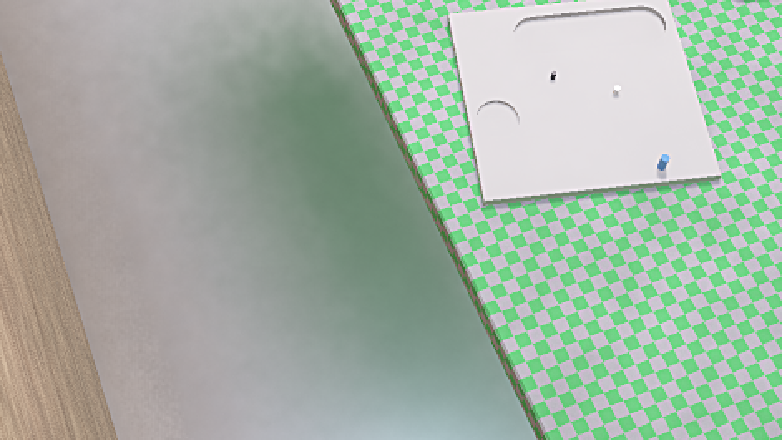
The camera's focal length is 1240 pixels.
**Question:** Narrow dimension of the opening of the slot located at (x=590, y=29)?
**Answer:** around 40 mm

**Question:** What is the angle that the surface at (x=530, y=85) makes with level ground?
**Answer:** around 0 degrees

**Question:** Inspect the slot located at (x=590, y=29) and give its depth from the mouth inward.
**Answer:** around 5 mm

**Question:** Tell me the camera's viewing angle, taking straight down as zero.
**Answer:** around 26 degrees

